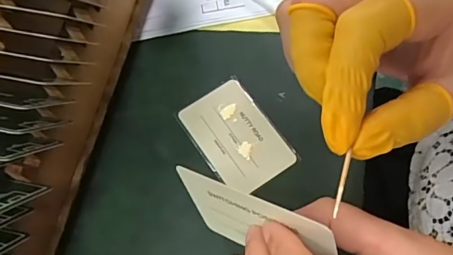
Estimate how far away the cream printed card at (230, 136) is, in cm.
32.5
